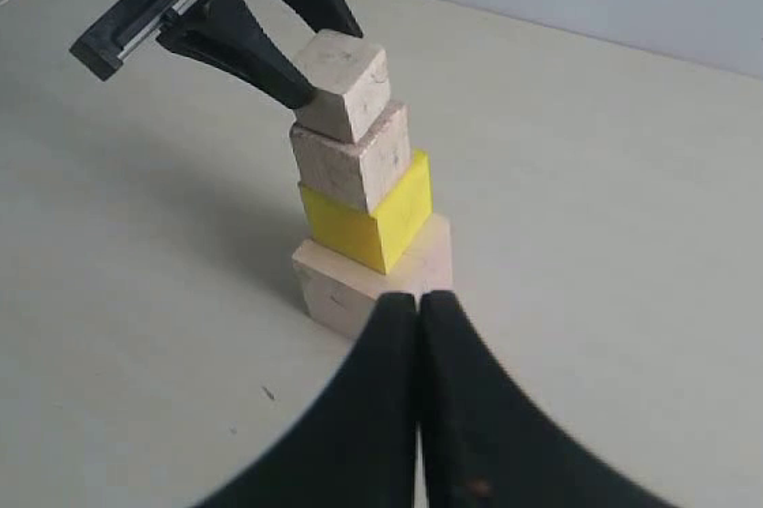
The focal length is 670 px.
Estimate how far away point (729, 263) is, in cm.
51.8
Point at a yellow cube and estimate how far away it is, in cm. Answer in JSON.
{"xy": [376, 239], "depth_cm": 41.2}
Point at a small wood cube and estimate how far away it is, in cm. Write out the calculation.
Position in the image: (344, 66)
Opposite edges: (325, 135), (354, 37)
Apparent size = √((354 − 325)² + (135 − 37)²) = 102 px
Actual size ≈ 5.5 cm
Distance = focal length × actual size ÷ apparent size = 670 × 5.5 ÷ 102 = 36.1 cm
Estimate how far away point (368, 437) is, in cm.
7.2
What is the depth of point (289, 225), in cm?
58.7
